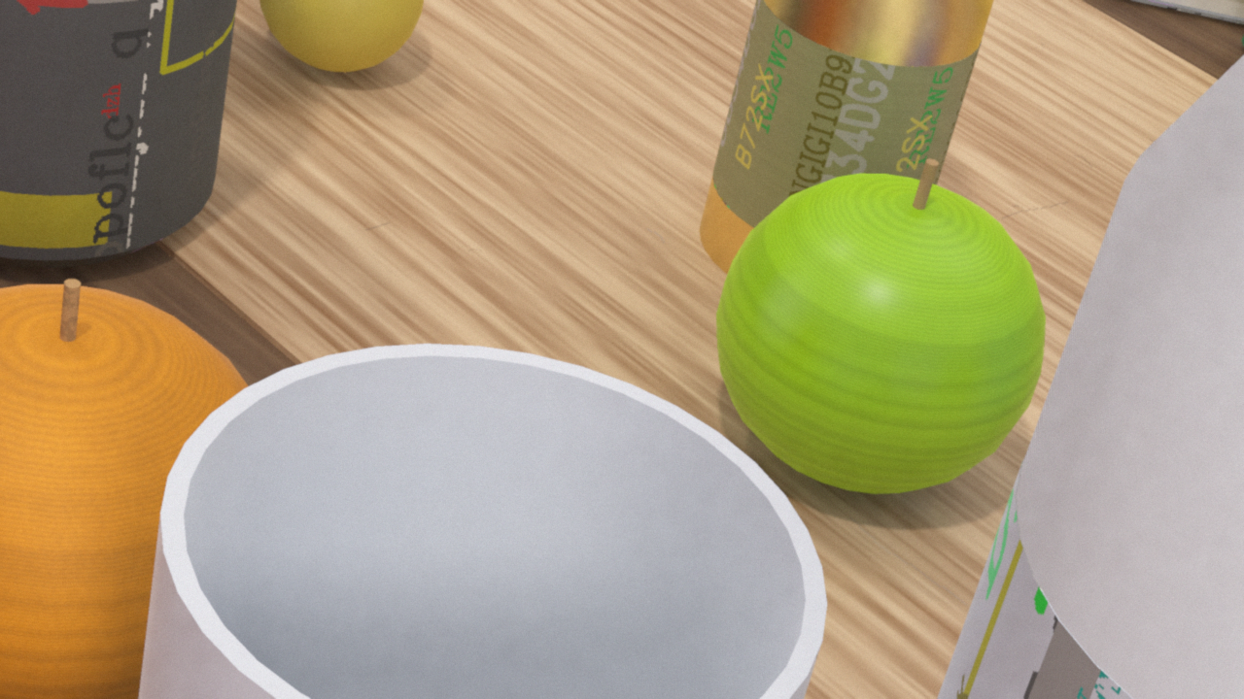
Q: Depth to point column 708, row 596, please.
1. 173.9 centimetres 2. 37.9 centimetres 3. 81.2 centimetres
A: 2.
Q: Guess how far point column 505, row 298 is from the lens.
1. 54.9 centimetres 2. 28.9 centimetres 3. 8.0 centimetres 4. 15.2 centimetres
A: 1.
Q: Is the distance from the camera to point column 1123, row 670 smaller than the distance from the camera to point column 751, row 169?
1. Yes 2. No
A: 1.
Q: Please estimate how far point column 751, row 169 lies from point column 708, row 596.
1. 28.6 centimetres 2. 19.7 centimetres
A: 2.
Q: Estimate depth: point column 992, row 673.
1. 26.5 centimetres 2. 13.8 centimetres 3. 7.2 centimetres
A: 1.
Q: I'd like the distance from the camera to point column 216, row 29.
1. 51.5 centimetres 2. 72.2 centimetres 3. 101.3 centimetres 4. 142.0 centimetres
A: 1.
